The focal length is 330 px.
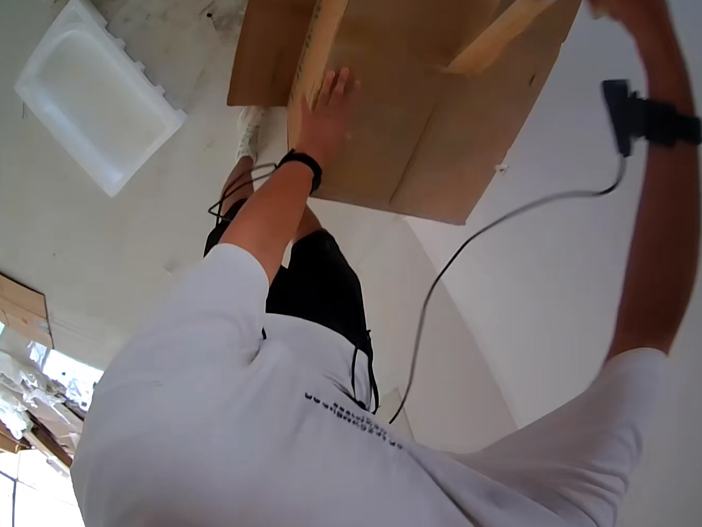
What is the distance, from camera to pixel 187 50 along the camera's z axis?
862mm

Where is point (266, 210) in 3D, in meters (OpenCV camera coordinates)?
(-0.099, -0.062, 0.369)

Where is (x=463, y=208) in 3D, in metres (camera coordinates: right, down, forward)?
(0.298, -0.144, 0.815)

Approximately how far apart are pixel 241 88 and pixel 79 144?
66.7cm

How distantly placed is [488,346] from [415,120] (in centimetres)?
69.2

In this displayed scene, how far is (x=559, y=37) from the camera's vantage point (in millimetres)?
488

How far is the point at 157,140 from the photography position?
987 millimetres

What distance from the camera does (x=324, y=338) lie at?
1.774 ft

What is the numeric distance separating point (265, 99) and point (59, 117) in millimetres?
838

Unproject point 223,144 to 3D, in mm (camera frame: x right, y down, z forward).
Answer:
(-481, -445, 1099)

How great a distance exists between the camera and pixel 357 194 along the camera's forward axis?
715mm

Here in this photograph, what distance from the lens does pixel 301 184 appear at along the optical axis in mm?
435

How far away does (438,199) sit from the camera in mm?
782

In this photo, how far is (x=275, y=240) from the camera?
0.368 metres

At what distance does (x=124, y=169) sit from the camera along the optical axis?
98.4 centimetres
